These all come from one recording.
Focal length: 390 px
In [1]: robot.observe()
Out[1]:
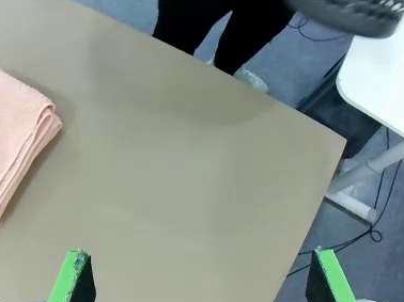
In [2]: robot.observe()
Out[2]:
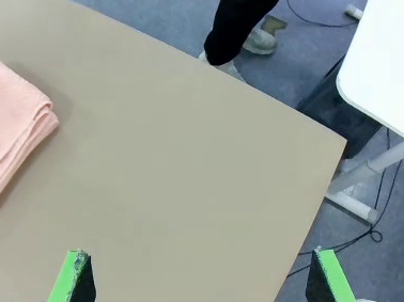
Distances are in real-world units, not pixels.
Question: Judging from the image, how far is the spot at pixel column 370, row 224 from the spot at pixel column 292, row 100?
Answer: 682 millimeters

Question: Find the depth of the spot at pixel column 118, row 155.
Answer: 694 millimeters

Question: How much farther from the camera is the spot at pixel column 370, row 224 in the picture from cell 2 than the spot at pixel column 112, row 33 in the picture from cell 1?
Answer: 869 millimeters

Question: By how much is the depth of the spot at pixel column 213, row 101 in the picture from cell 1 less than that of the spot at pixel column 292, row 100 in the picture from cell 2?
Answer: 1039 millimeters

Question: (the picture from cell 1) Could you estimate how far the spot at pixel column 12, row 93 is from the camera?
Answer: 644 millimeters

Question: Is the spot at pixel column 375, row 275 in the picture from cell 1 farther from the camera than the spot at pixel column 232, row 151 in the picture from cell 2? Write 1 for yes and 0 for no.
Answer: 1

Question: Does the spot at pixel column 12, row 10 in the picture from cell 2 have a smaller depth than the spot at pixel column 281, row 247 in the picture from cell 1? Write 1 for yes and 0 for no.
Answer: 0

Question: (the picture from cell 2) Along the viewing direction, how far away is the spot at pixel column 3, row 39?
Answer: 751 millimeters

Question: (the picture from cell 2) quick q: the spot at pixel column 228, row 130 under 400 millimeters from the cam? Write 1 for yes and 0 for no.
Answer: 0

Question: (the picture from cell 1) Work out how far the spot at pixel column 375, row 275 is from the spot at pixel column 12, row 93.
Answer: 1610 millimeters

